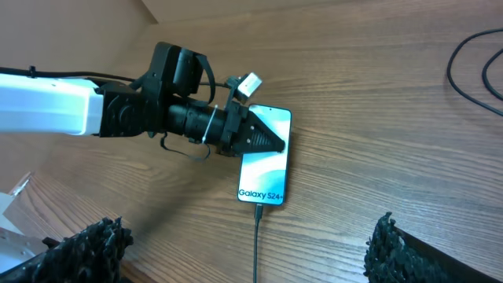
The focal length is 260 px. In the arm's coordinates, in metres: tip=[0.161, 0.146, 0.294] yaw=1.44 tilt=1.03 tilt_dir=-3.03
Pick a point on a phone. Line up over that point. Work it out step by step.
Phone: at (264, 165)
Spot straight below the gripper: (336, 281)
Offset right in the image: about -0.077 m
Offset up in the image: about 0.159 m
Image right, in the arm's axes = (cos(yaw), sin(yaw)) = (cos(1.44), sin(1.44)) = (0.130, 0.991)
Image up, in the arm's axes = (-sin(yaw), cos(yaw)) = (-0.991, 0.130)
Move = offset right * image right + offset up * image up = -0.077 * (0.130, 0.991) + 0.159 * (-0.991, 0.130) = (-0.168, -0.056) m
Target = tip + move = (0.161, 0.146) + (-0.168, -0.056) = (-0.007, 0.090) m
Distance to move = sqrt((-0.168)^2 + (-0.056)^2) = 0.177 m
Lined up before moving (within 0.02 m)? 0.177 >= 0.02, so no
